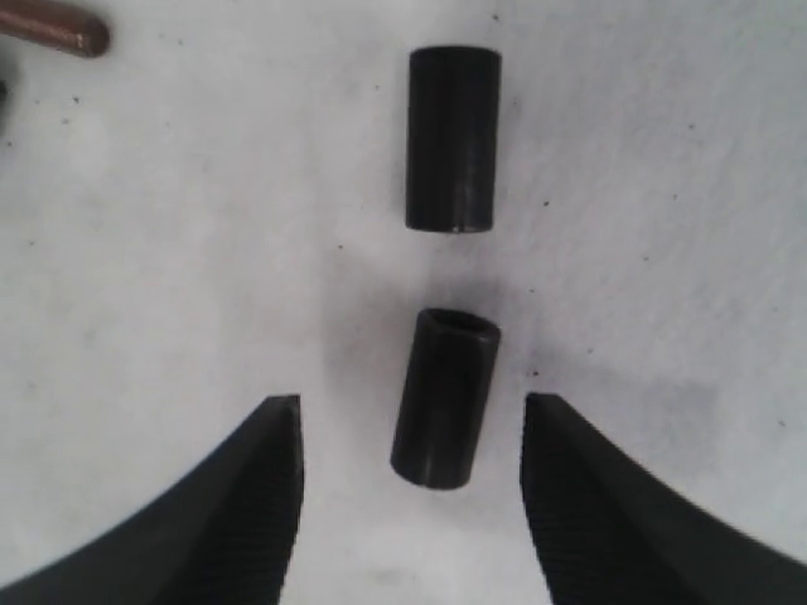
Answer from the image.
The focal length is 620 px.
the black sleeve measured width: 0.017 m.
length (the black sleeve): 0.037 m.
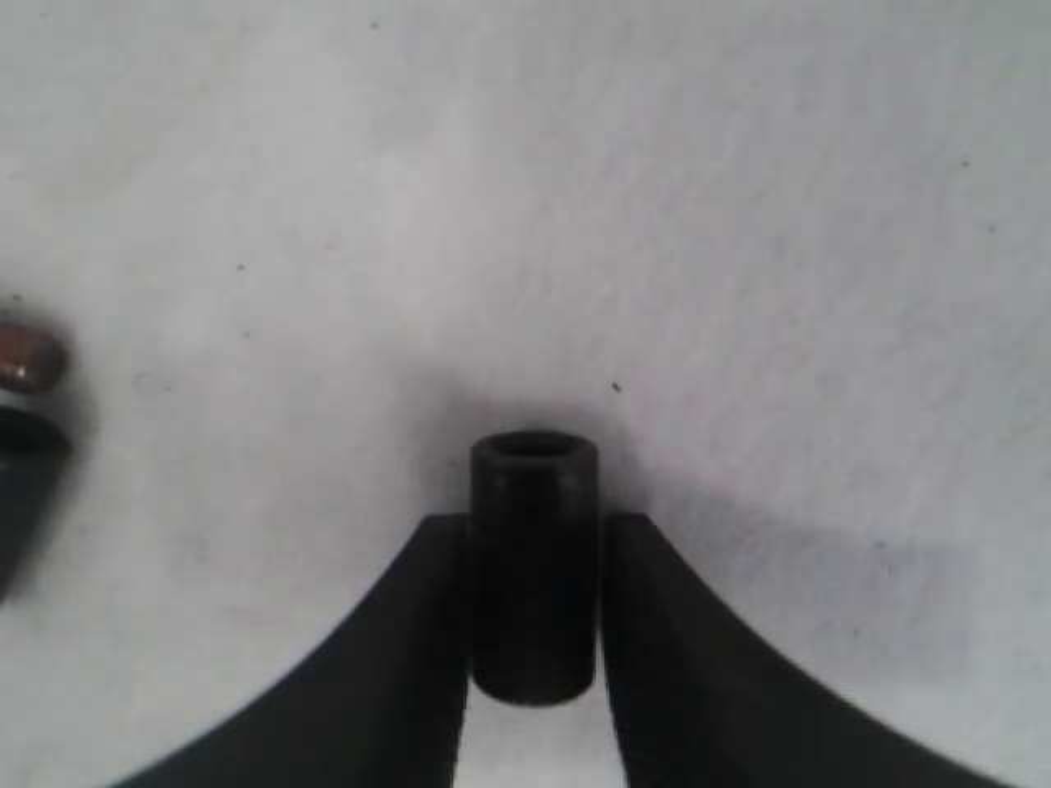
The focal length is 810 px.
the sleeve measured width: 0.016 m.
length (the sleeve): 0.036 m.
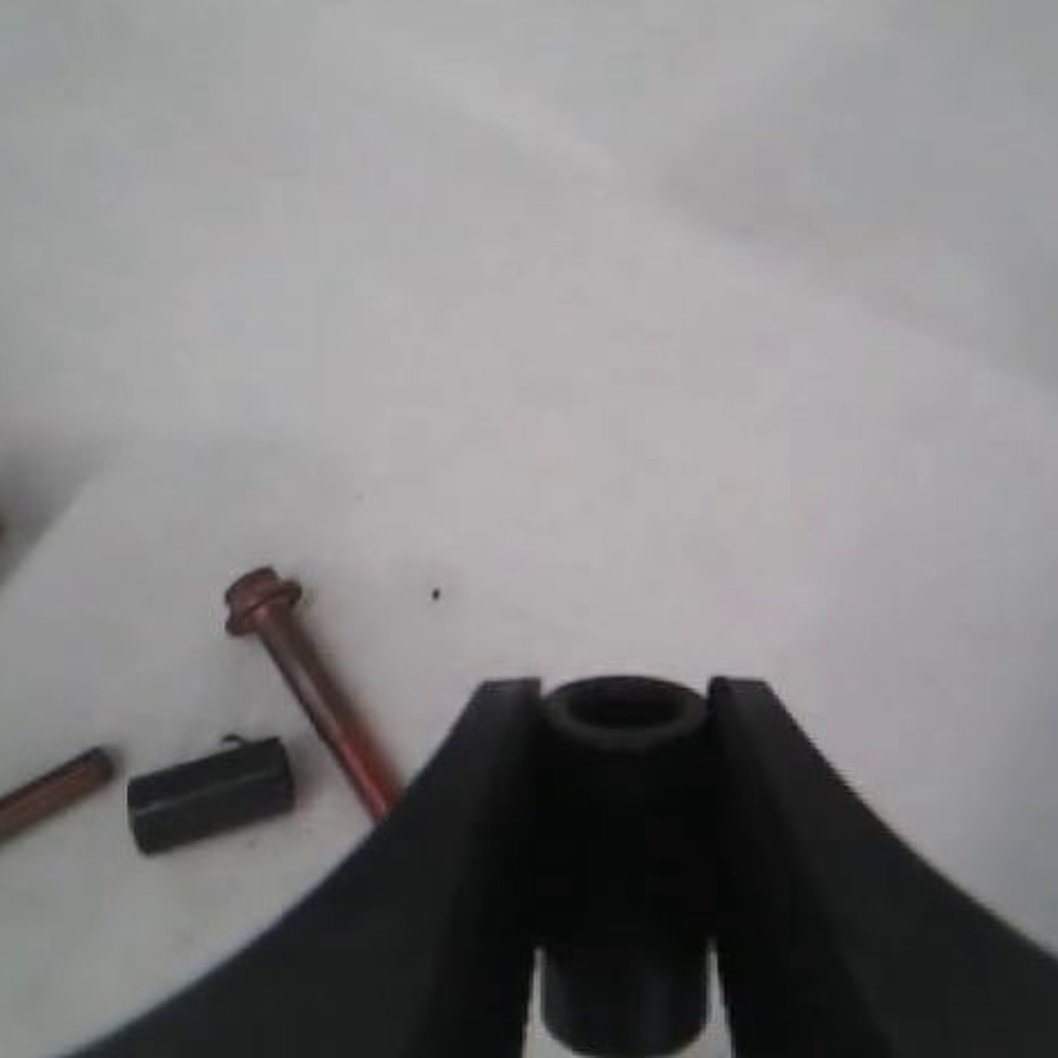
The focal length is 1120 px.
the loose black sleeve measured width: 0.017 m.
